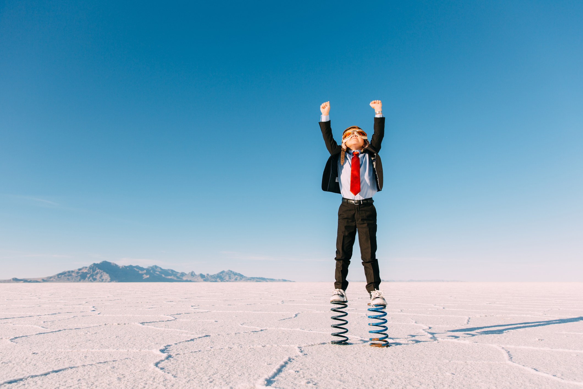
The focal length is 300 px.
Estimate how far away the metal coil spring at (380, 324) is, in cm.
202.5
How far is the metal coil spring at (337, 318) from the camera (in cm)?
208.8
